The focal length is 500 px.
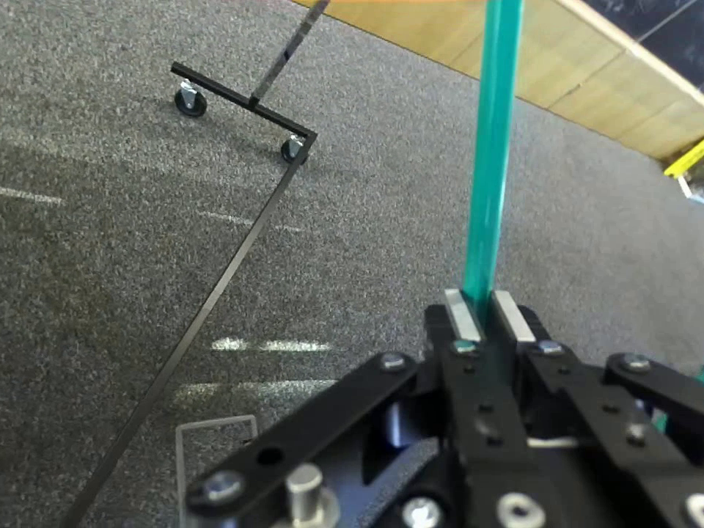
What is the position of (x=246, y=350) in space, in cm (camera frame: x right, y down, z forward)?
(-30.0, 24.7, 145.7)

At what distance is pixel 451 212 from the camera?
2357 mm

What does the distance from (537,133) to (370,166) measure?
69.71 inches

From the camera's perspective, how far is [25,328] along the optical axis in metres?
1.172

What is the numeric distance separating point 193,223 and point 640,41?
3.122m

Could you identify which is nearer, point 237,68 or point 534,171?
point 237,68

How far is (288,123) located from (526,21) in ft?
5.866

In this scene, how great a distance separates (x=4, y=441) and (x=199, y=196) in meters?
0.806

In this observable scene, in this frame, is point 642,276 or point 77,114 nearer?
point 77,114

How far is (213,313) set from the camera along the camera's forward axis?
4.743 feet

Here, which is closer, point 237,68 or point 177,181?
point 177,181

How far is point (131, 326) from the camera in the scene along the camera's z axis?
4.271 feet

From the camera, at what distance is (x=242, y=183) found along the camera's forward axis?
1.698 m

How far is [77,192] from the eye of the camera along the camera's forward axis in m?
1.368

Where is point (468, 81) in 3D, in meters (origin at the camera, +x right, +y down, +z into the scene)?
(0.711, -1.113, 3.028)

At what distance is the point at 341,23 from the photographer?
2.469 meters

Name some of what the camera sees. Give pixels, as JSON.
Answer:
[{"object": "teal-green hanger", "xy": [490, 160]}]

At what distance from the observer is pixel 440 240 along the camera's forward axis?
7.247 ft
